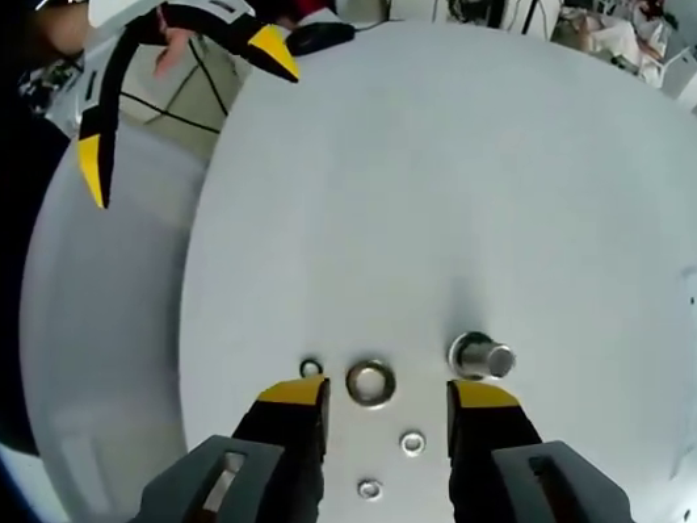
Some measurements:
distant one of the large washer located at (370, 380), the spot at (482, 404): the large washer located at (370, 380)
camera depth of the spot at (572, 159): 210 mm
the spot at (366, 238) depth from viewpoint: 216 mm
